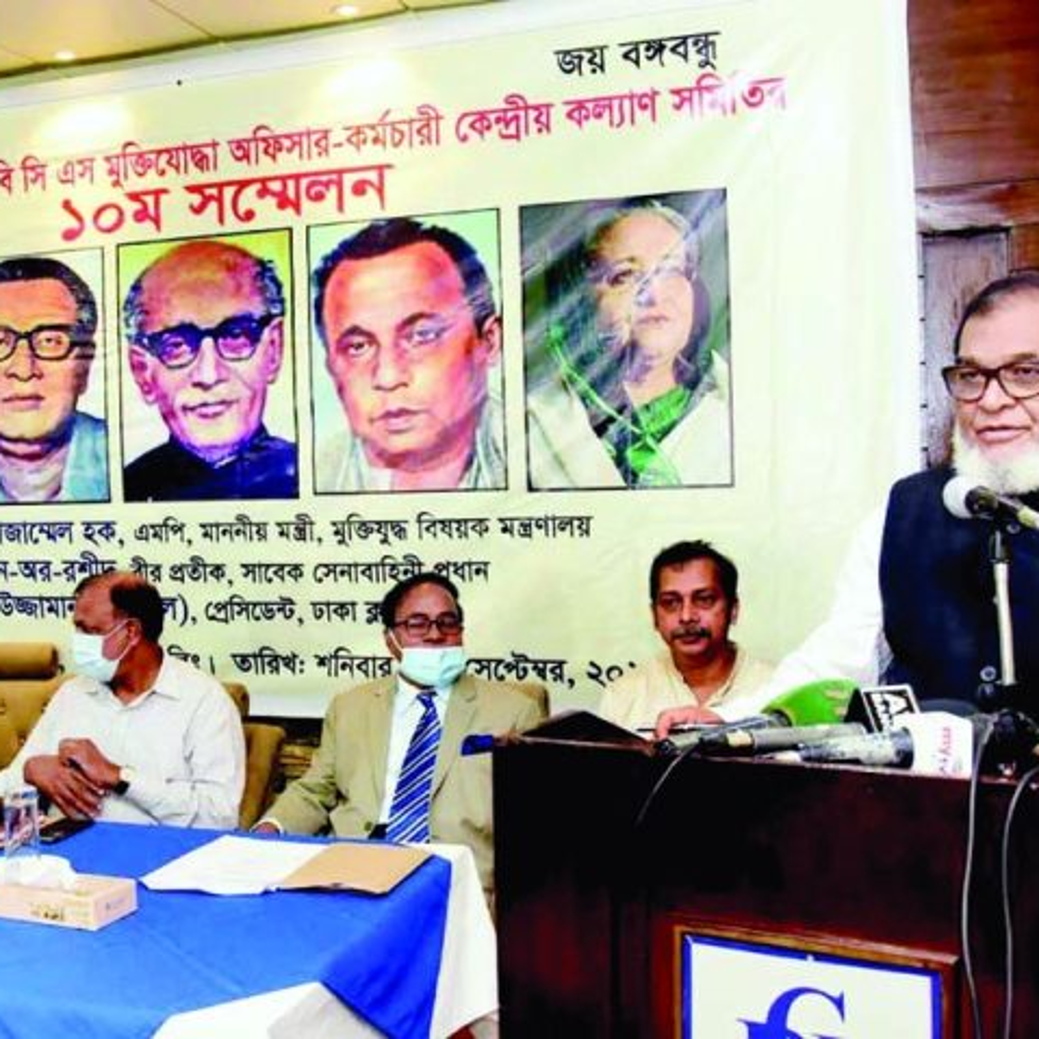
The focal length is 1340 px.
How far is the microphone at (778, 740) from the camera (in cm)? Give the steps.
Edges: (710, 745), (865, 731)
Physical size parallel to the image plane ≈ 16.5 cm
Apparent size = √((865 − 710)² + (745 − 731)²) = 156 px
Distance = focal length × physical size / apparent size = 1340 × 16.5 / 156 = 141.7 cm
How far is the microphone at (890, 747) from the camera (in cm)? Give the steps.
Edges: (783, 753), (973, 775)
Physical size parallel to the image plane ≈ 19.8 cm
Apparent size = √((973 − 783)² + (775 − 753)²) = 191 px
Distance = focal length × physical size / apparent size = 1340 × 19.8 / 191 = 138.9 cm
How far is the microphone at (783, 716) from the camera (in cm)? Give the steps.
Edges: (663, 750), (859, 689)
Physical size parallel to the image plane ≈ 25.4 cm
Apparent size = √((859 − 663)² + (750 − 689)²) = 205 px
Distance = focal length × physical size / apparent size = 1340 × 25.4 / 205 = 166.0 cm
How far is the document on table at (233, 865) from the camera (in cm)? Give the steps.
Edges: (140, 880), (326, 846)
Physical size parallel to the image plane ≈ 33.1 cm
Apparent size = √((326 − 140)² + (880 − 846)²) = 189 px
Distance = focal length × physical size / apparent size = 1340 × 33.1 / 189 = 234.7 cm
